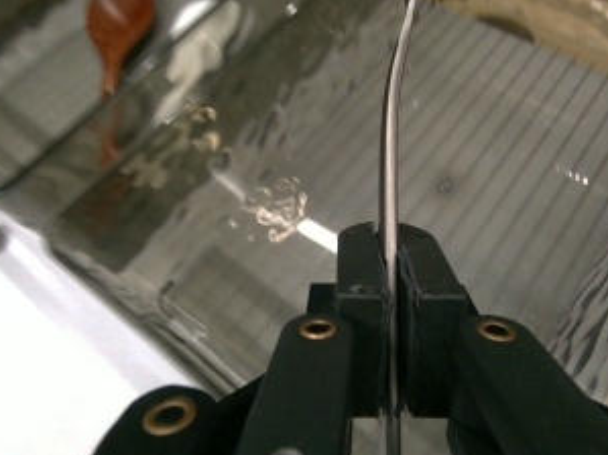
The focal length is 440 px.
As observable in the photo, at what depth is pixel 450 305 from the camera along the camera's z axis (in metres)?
0.072

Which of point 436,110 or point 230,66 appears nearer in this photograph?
point 230,66

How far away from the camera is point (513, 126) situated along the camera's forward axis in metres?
0.220

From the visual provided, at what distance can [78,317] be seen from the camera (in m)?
0.209

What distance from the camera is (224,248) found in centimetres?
21.3

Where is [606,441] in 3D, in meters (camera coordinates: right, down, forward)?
(0.033, 0.024, 0.046)

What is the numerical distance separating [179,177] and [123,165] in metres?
0.036

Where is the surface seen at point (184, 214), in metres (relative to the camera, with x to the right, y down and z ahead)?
(-0.059, -0.007, 0.225)

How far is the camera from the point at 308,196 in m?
0.219

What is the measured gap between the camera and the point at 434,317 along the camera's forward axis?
73 millimetres

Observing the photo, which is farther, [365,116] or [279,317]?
[365,116]

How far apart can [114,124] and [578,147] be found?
211 millimetres

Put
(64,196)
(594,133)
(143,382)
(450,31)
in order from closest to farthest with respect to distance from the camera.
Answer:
(64,196) → (143,382) → (594,133) → (450,31)

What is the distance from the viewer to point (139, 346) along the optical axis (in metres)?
0.199

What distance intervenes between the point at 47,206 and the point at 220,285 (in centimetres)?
7.6

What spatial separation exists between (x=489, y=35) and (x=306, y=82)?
111mm

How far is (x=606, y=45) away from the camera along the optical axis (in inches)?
9.00
